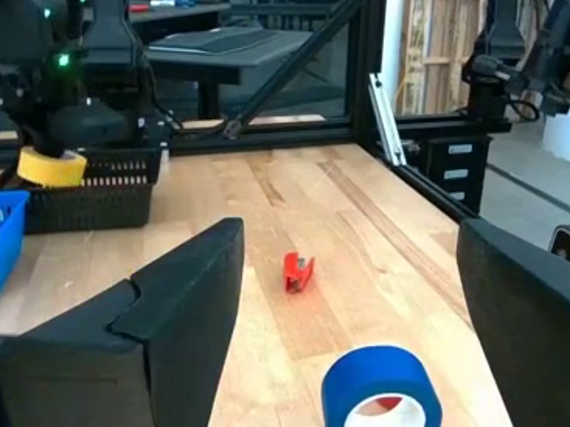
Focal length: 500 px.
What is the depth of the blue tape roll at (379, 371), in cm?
27.3
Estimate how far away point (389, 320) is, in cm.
39.3
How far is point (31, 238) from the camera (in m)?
0.497
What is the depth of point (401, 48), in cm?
356.6
